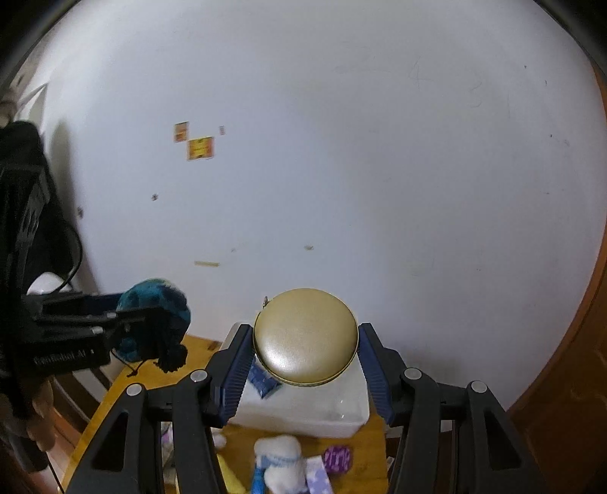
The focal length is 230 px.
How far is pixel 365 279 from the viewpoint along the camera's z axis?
1.476ft

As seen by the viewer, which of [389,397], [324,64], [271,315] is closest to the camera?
[389,397]

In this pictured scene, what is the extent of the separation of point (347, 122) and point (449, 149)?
7.76 inches

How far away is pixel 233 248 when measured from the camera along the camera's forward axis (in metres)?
0.449

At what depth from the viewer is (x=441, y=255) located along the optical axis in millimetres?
413

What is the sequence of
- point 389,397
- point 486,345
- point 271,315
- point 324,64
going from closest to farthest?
point 389,397 → point 271,315 → point 324,64 → point 486,345

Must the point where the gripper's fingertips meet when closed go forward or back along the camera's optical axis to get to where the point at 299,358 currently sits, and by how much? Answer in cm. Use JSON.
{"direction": "back", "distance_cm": 3.3}

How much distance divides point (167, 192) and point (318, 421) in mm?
517

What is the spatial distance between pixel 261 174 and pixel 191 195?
14.9cm

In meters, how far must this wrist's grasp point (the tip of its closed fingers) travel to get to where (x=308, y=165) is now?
0.317

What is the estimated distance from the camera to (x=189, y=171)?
0.389 meters

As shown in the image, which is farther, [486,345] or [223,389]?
[486,345]

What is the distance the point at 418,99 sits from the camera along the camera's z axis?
0.989 feet

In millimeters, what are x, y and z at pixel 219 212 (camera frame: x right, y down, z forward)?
(-166, -97, 418)

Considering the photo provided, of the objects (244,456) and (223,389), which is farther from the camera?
(244,456)

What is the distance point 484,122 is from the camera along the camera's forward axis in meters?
0.292

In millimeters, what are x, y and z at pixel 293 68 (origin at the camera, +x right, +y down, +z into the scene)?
(-24, -343, 308)

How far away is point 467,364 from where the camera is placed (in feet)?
1.726

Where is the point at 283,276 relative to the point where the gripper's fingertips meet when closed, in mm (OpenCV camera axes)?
(-47, -11, 335)

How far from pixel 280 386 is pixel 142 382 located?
339 mm

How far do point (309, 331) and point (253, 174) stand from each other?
352 millimetres

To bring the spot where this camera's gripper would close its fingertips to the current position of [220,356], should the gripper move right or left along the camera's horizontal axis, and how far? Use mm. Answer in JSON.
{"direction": "left", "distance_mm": 35}

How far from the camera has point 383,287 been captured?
0.453 meters

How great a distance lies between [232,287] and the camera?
0.483 metres

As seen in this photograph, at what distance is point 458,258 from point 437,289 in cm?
8.2

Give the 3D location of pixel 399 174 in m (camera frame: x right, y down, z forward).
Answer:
(0.162, -0.155, 0.367)

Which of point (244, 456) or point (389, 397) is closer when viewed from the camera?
point (389, 397)
